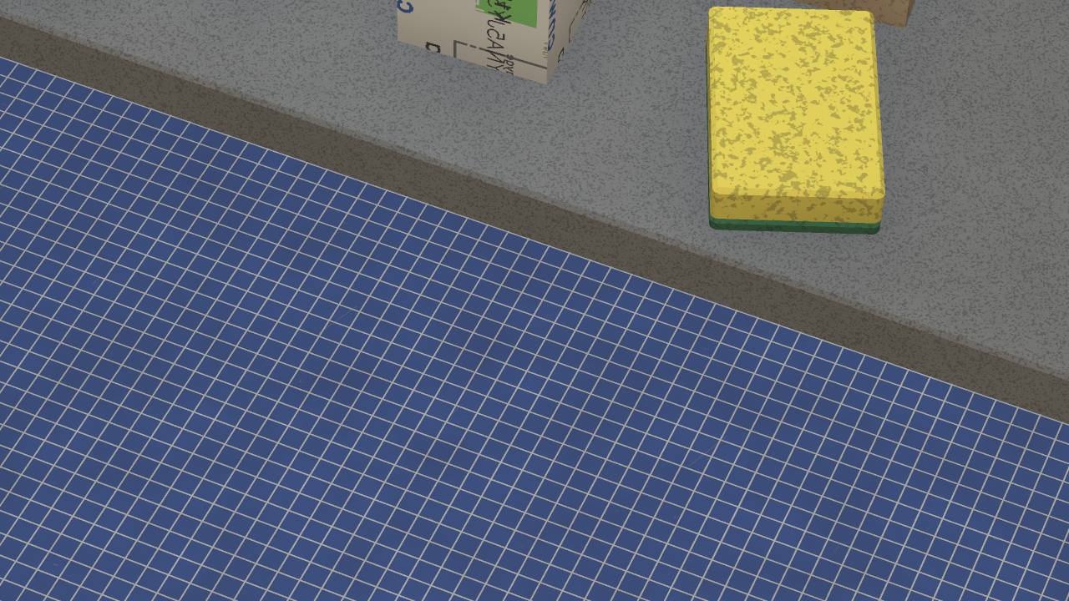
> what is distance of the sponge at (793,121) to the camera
In camera coordinates, the sponge at (793,121) has a depth of 1.39 meters.
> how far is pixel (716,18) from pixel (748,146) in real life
The distance from pixel (748,146) to pixel (716,18) is 0.08 meters.
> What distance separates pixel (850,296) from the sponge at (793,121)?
In the real scene, pixel (850,296) and the sponge at (793,121) are separated by 0.08 meters, point to point.
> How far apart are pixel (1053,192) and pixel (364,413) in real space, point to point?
The Euclidean distance from pixel (1053,192) to pixel (364,413) measures 1.10 meters.
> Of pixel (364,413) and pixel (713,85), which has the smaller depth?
Depth-wise, of pixel (364,413) and pixel (713,85), the nearer is pixel (713,85).
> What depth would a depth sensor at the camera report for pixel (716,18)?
The depth of pixel (716,18) is 1.43 meters.
